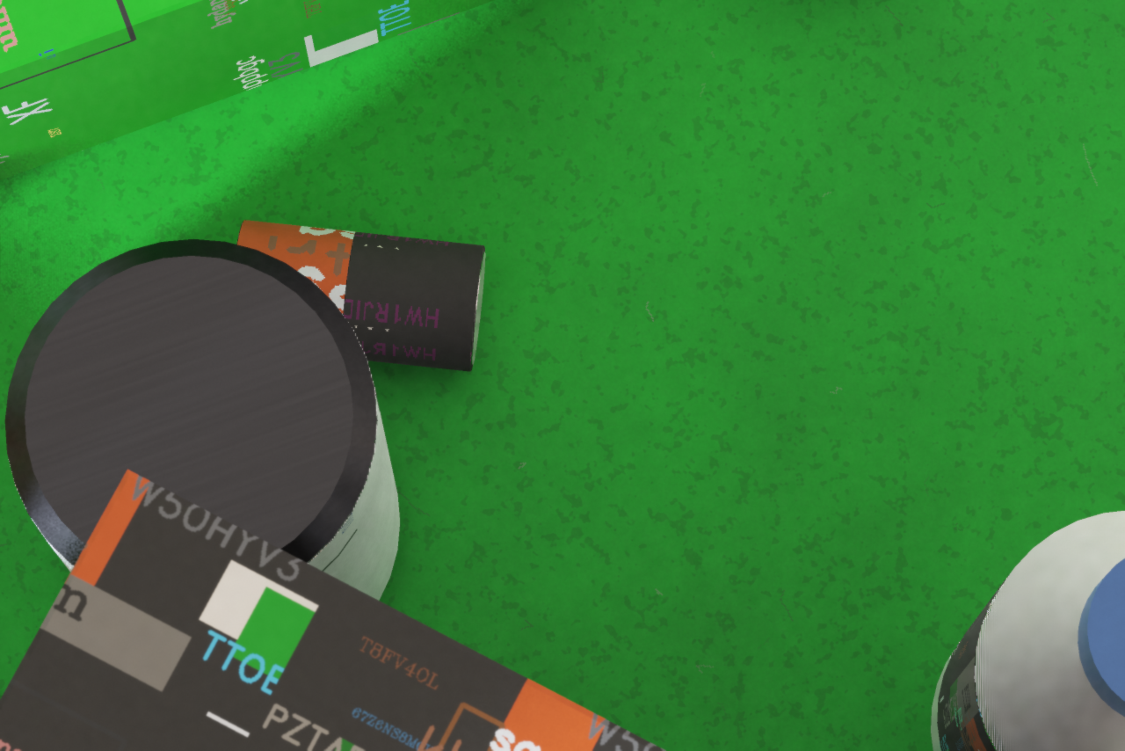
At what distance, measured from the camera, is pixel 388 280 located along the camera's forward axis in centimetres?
82.5

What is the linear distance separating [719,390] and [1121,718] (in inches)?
6.49

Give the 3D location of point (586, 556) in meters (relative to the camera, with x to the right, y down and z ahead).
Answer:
(0.005, 0.037, 0.841)

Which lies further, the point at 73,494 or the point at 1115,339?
the point at 1115,339

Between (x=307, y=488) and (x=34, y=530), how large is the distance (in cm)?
13.8

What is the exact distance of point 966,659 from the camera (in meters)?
0.766

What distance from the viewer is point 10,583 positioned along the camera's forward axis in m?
0.839

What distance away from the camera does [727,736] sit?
833 millimetres

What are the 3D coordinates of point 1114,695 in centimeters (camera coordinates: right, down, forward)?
(9.3, 5.4, 69.1)

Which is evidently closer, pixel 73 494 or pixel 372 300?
pixel 73 494

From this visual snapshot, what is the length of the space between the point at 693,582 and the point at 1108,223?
116 mm

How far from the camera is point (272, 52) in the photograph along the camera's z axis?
0.839 metres

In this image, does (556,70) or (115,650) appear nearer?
(115,650)

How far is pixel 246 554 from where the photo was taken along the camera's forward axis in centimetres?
51.6

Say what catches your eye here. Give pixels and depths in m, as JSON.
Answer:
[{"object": "battery", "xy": [388, 288], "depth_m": 0.825}]

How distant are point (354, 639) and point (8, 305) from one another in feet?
1.154

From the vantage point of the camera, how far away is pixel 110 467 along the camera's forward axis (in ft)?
2.362

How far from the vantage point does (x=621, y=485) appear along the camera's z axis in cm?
84.4
